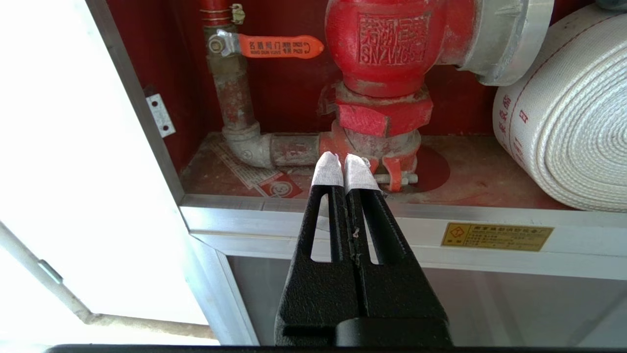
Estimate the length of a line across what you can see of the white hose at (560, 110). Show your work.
Actual span ≈ 16.6 cm
Edges: (560, 20), (560, 201)
Apparent span = 201 - 20 = 181 px
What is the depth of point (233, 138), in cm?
34.5
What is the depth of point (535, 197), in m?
0.322
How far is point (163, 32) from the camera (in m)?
0.336
